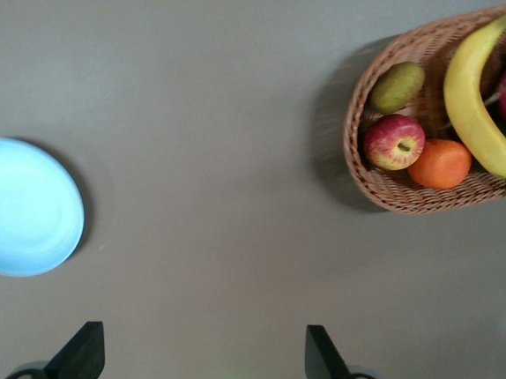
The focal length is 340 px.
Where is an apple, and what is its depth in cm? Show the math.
Location: (394, 141)
Endpoints: (374, 122), (414, 162)
Size in the image = √((414 − 374)² + (162 − 122)²) = 57 px
Real size ≈ 7.3 cm
Distance = focal length × real size ÷ size in the image = 340 × 7.3 ÷ 57 = 43.5 cm
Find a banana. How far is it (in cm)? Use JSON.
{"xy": [472, 97], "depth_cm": 42.3}
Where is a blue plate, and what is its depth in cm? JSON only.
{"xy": [11, 207], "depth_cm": 49.0}
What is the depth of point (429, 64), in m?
0.46
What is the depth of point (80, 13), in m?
0.42
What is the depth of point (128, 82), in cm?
45.1
